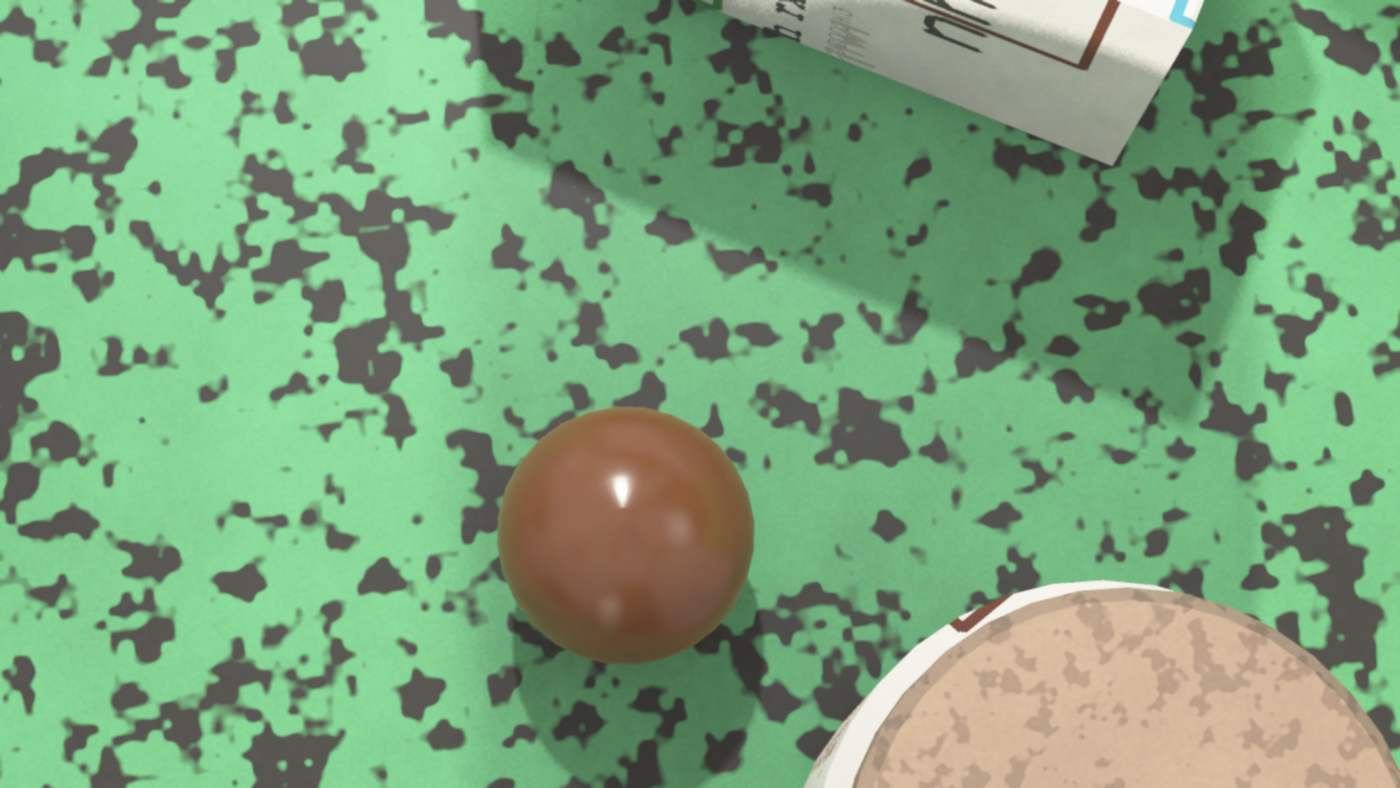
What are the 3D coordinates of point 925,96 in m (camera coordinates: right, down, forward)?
(0.041, -0.054, 0.433)

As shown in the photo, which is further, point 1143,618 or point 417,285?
point 417,285

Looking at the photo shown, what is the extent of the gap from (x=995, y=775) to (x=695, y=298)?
0.145 metres

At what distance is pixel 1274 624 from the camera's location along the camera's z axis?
413 mm

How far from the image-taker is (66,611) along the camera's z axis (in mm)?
412

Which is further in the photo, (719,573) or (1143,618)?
(719,573)

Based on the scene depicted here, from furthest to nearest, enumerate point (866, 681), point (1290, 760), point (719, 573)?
point (866, 681) > point (719, 573) > point (1290, 760)

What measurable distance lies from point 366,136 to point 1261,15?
6.53 inches

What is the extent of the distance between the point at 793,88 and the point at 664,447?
0.087 m

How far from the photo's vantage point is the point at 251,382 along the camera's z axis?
421 millimetres

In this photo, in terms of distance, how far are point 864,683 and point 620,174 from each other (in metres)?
0.102

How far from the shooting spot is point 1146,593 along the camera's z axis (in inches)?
12.10

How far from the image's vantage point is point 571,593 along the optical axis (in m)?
0.376

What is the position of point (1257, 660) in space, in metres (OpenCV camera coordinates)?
(0.072, 0.034, 0.304)

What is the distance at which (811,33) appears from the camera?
0.427 m

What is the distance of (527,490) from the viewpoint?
1.251ft

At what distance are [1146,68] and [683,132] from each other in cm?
9.0

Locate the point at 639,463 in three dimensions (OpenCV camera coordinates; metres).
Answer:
(-0.010, 0.011, 0.376)

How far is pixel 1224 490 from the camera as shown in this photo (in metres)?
0.418

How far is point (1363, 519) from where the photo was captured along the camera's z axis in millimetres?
417

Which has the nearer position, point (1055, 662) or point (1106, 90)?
point (1055, 662)

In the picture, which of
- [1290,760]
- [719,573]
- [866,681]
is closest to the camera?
[1290,760]

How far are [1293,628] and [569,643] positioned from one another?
0.128m
